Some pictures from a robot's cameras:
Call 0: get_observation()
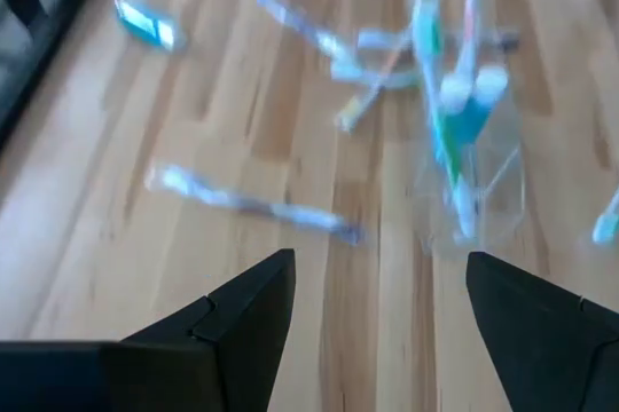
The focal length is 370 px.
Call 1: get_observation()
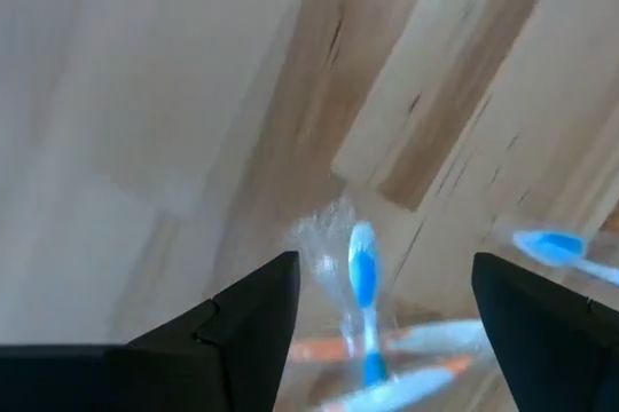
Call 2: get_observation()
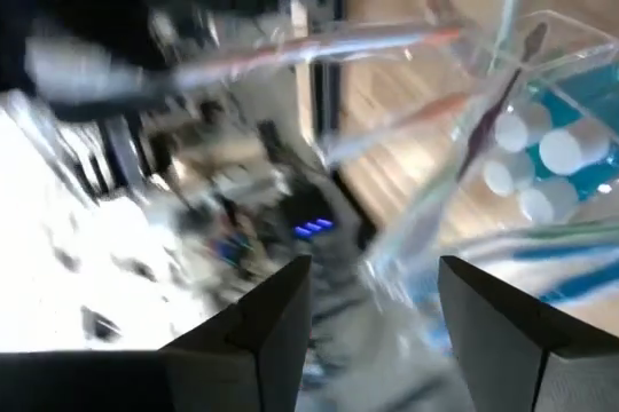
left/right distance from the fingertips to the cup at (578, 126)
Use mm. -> 98 millimeters right
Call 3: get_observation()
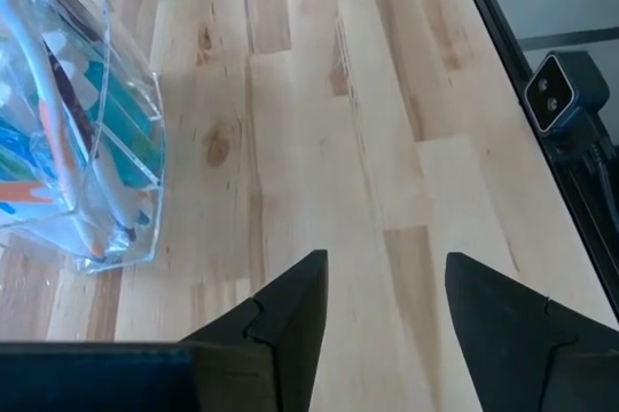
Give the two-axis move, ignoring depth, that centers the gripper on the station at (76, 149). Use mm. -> 146 millimeters left, 21 millimeters up
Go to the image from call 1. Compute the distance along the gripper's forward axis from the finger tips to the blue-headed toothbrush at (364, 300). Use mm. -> 54 millimeters
